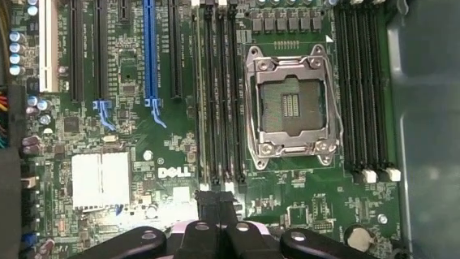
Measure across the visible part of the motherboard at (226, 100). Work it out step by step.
Real size ≈ 30.2 cm
Edges: (27, 112), (389, 91)
Apparent size = √((389 − 27)² + (112 − 91)²) = 363 px
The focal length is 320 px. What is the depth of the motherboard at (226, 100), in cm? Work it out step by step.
Distance = focal length × real size / apparent size = 320 × 30.2 / 363 = 26.6 cm
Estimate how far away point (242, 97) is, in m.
0.267
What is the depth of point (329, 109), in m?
0.270
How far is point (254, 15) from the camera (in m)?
0.273
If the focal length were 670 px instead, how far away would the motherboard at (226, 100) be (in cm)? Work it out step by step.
Distance = focal length × real size / apparent size = 670 × 30.2 / 363 = 55.7 cm
